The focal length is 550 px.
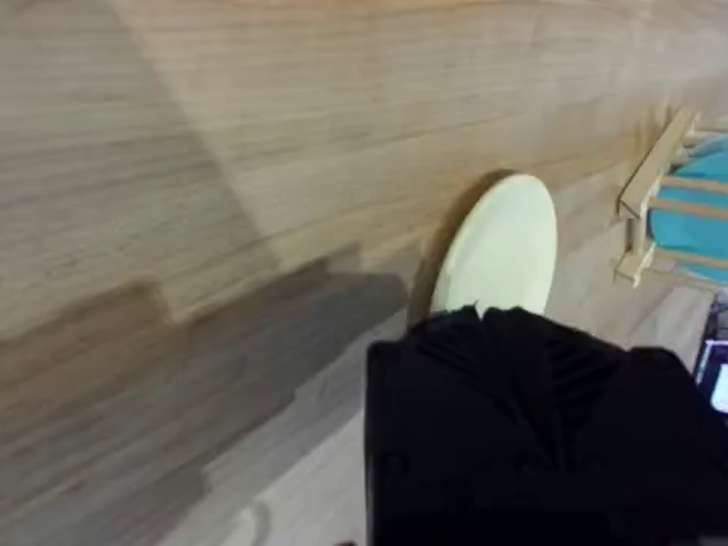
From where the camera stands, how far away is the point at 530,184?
0.252 m

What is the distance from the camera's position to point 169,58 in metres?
0.120

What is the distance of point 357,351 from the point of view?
0.656 feet

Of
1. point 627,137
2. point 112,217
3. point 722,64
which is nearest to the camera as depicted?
point 112,217

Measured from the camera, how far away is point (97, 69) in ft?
0.358

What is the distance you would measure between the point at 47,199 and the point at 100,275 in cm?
2.0

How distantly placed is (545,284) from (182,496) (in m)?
0.215

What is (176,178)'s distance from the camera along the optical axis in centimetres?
12.8

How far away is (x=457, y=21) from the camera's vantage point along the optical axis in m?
0.195

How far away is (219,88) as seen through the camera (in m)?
0.131

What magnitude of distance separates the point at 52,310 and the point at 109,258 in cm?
1.6

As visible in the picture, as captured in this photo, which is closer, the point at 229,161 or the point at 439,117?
the point at 229,161

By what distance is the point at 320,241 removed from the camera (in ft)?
0.560

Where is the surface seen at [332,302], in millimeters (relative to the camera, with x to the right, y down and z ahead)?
(-10, 10, 183)

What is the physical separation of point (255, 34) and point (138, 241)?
0.058 metres

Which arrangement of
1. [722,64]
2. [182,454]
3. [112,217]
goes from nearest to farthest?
[112,217] → [182,454] → [722,64]

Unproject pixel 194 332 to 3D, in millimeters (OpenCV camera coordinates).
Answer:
(-44, 16, 143)

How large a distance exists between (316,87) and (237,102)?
27 millimetres

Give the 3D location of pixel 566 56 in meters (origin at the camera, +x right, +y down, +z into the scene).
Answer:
(0.096, -0.103, 0.266)

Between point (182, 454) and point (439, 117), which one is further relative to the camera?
point (439, 117)

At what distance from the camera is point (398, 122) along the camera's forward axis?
0.604 ft

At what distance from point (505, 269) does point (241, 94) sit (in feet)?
0.557

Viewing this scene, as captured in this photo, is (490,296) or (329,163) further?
(490,296)
